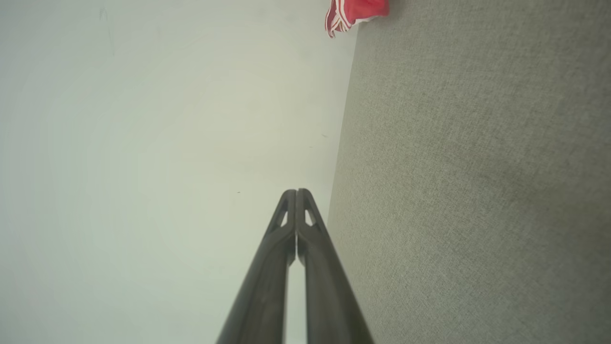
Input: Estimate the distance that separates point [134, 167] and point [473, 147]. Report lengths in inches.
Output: 24.9 inches
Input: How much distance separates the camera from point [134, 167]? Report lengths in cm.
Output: 53.1 centimeters
